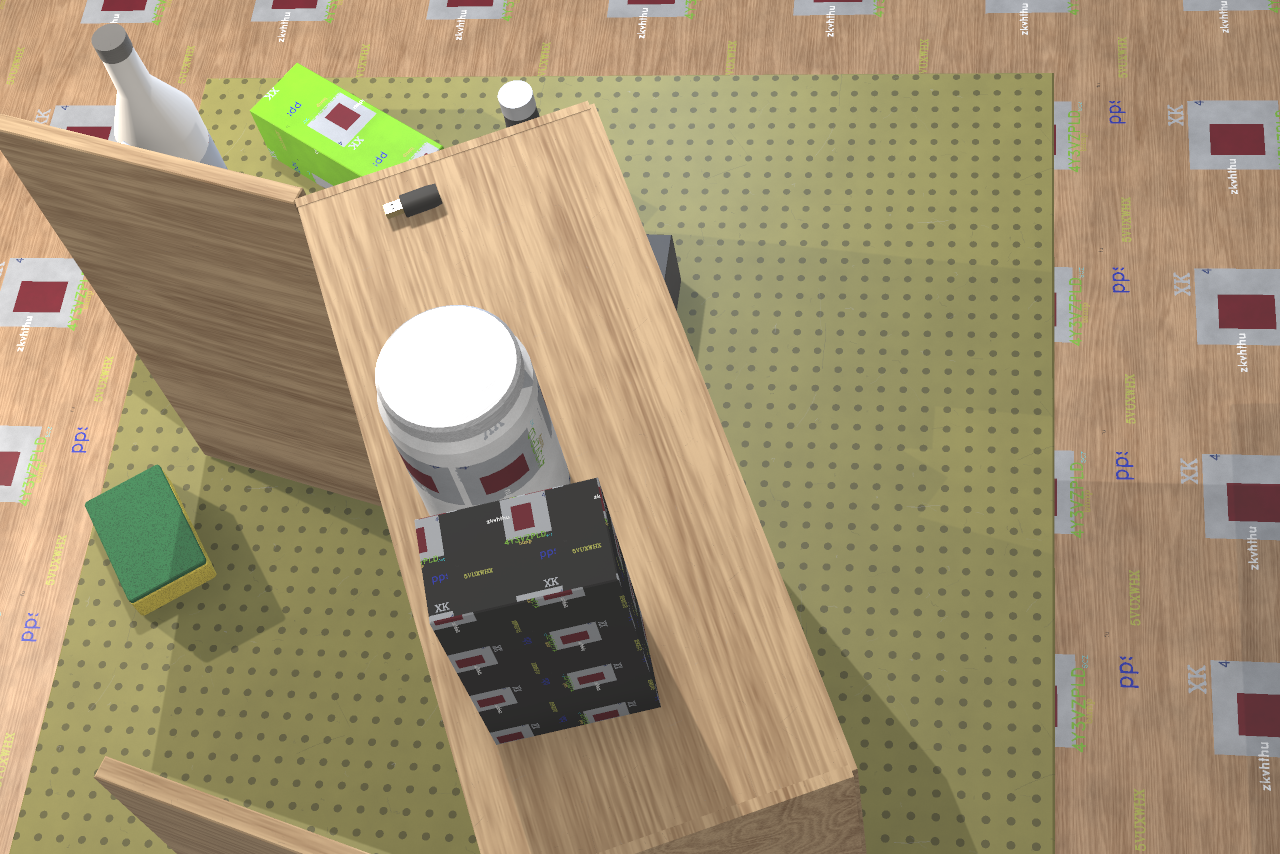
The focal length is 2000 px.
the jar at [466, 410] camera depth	1.06m
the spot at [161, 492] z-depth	1.77m
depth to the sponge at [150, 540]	1.75m
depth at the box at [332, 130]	1.90m
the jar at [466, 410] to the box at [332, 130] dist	0.91m
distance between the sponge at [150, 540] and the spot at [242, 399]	0.17m
